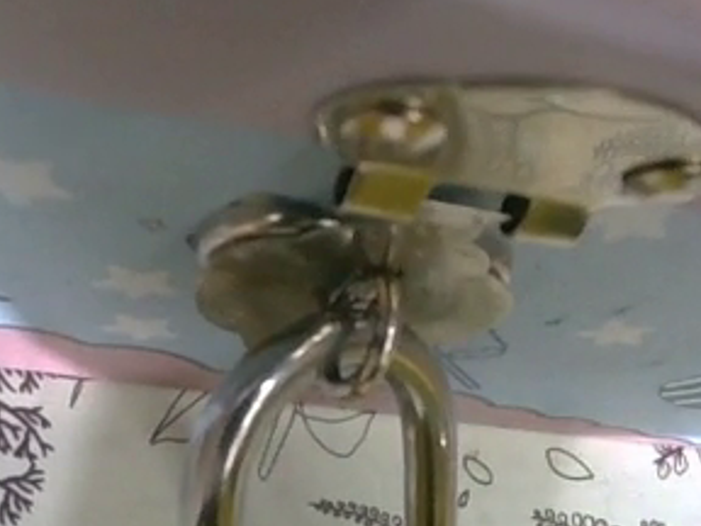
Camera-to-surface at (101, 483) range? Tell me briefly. 0.096 m or so.
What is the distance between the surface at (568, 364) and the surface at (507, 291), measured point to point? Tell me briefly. The distance is about 0.024 m.
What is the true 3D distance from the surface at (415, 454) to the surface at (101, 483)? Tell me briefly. Just about 0.036 m.
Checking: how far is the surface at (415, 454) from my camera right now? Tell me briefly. I'd say 0.081 m.
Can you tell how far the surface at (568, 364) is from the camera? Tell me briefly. 0.094 m or so.
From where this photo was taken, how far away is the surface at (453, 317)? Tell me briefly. Roughly 0.077 m.
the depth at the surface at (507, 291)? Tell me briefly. About 0.074 m.
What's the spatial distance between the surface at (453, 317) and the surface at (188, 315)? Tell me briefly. About 0.023 m apart.
